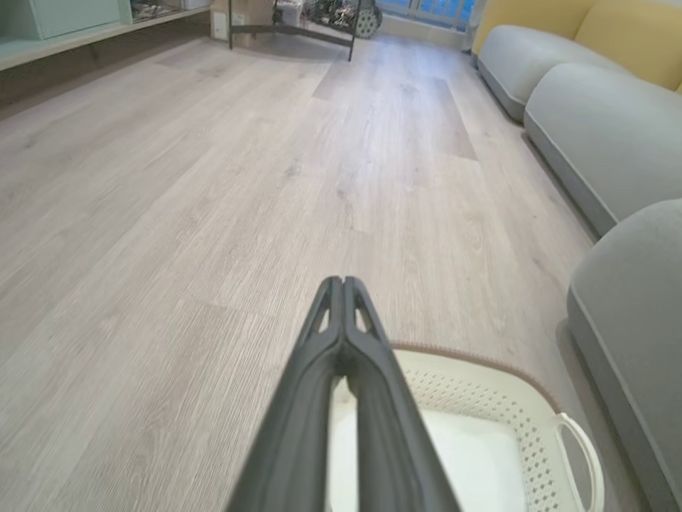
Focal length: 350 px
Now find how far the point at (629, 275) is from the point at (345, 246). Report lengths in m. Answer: 0.543 m
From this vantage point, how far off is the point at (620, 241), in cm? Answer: 57.4 cm
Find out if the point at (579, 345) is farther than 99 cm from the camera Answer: Nope
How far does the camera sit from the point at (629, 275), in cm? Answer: 53.5 cm
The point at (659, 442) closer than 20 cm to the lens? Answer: Nope
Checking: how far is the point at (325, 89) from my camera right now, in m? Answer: 1.640 m
